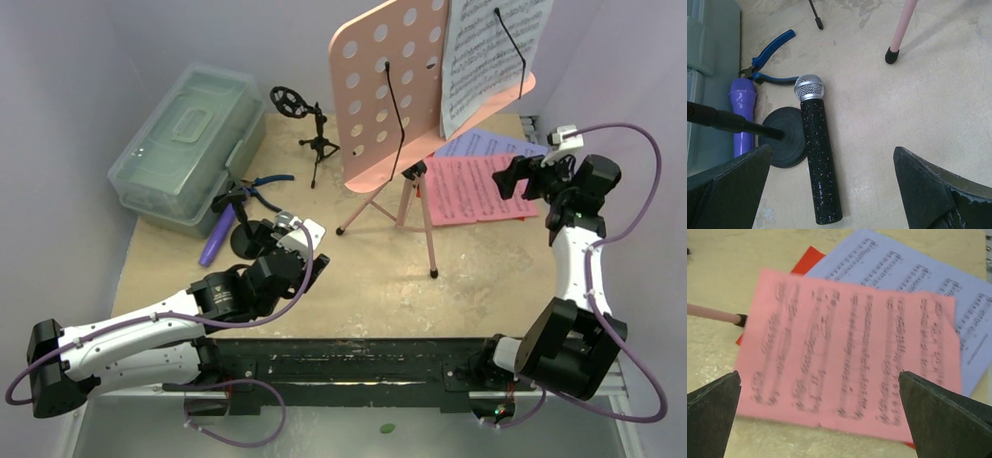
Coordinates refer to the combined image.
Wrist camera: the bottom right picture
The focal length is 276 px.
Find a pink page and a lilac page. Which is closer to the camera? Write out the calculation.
Pink page: pixel (854, 352), depth ≈ 38.7 cm
Lilac page: pixel (930, 282), depth ≈ 43.4 cm
Comparison: 38.7 < 43.4
Closer: pink page
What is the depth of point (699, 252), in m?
0.509
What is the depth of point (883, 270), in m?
0.457
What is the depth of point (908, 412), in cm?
13.1
